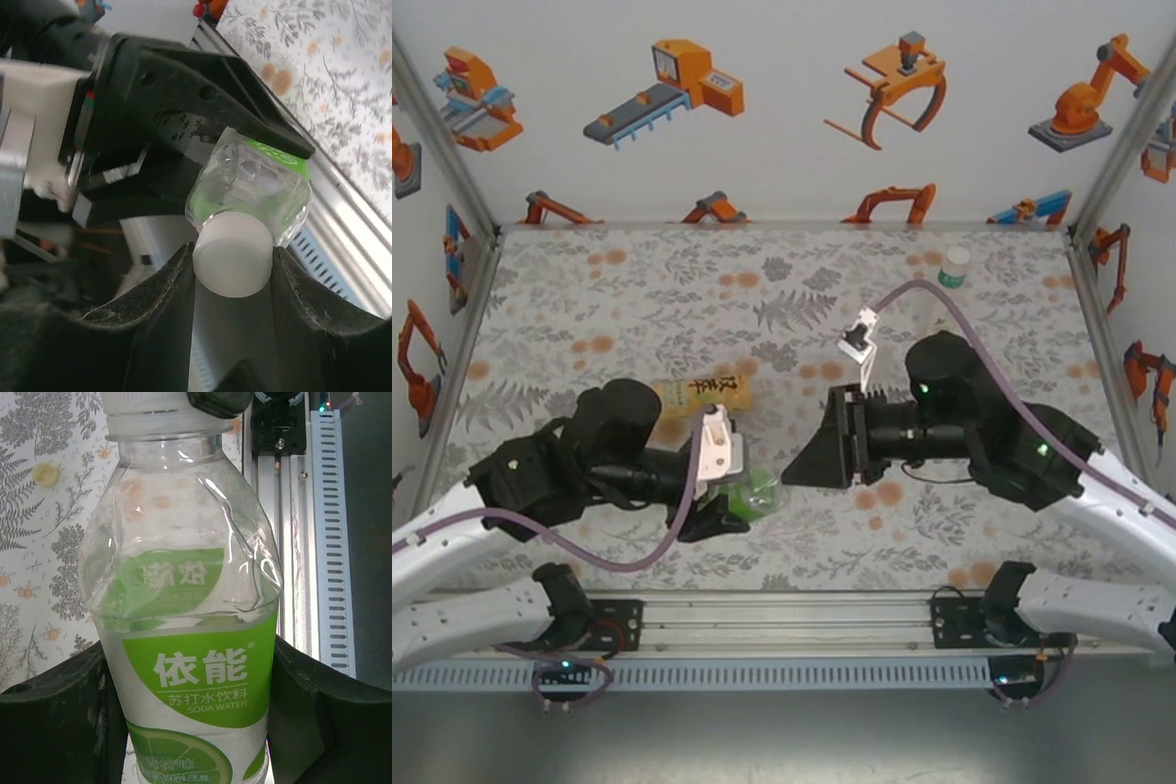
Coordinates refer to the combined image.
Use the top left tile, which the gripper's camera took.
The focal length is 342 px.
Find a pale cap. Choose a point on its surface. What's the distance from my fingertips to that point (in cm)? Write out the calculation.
Where the fingertips would meet: at (234, 250), depth ≈ 14.9 cm
Pale cap: at (232, 252), depth ≈ 13.0 cm
Forward = object depth - fingertip depth = 13.0 - 14.9 = -1.9 cm
Right of the fingertips ≈ -0.1 cm
Down from the fingertips ≈ -0.2 cm
Distance = √(forward² + right² + down²) = √((-1.9)² + (-0.1)² + (-0.2)²) = 1.9 cm
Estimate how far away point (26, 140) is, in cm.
12.4
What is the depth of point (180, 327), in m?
0.102
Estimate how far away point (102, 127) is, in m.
0.164
